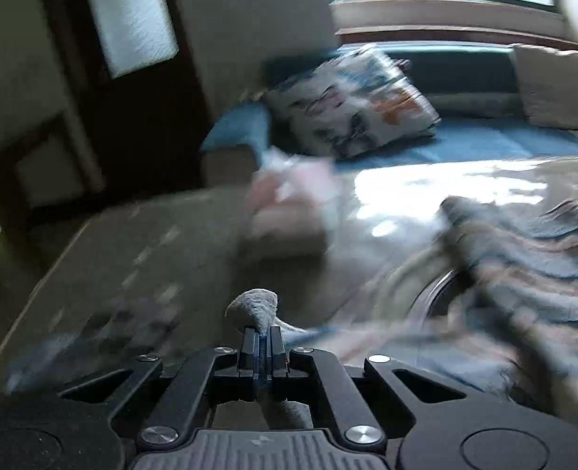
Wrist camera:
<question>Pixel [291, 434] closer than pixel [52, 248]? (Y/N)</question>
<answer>Y</answer>
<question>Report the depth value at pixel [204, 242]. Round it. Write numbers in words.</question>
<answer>forty-four centimetres</answer>
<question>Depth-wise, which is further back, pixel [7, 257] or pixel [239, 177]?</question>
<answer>pixel [7, 257]</answer>
